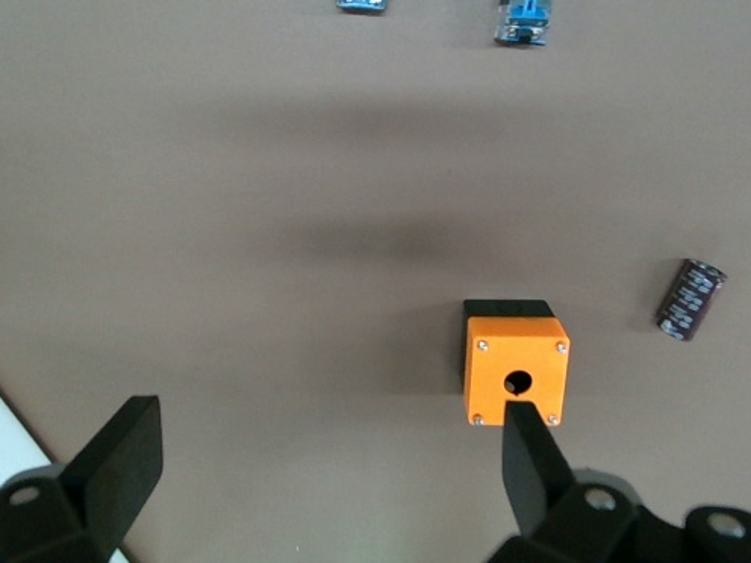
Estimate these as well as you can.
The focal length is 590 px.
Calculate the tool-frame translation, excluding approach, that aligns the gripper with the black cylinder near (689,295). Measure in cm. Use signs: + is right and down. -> (26.3, 5.0)
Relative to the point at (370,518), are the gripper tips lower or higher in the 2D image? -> higher
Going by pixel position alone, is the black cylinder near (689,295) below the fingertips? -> no
